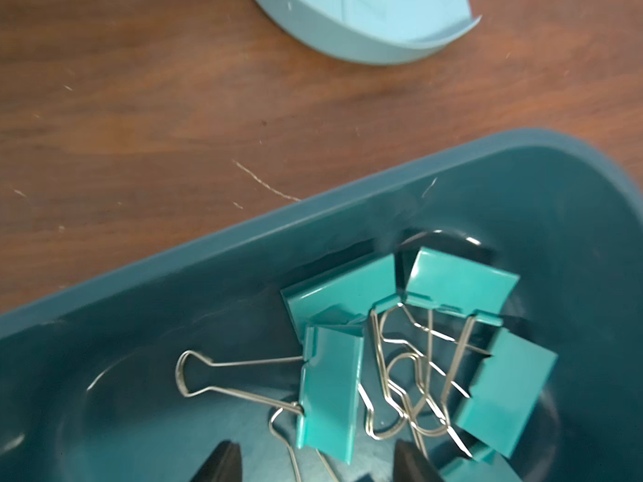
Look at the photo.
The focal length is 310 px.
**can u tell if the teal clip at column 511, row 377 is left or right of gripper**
Right

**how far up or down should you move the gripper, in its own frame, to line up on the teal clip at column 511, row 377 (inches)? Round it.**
Down 1 inch

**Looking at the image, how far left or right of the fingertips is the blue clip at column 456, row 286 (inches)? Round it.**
Right 3 inches

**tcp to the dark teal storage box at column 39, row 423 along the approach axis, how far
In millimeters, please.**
About 14 millimeters

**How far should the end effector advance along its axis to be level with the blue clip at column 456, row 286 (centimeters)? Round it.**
About 6 centimeters

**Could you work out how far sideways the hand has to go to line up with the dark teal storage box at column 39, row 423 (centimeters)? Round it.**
Left 10 centimeters

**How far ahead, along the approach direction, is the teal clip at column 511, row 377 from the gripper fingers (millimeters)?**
About 47 millimeters

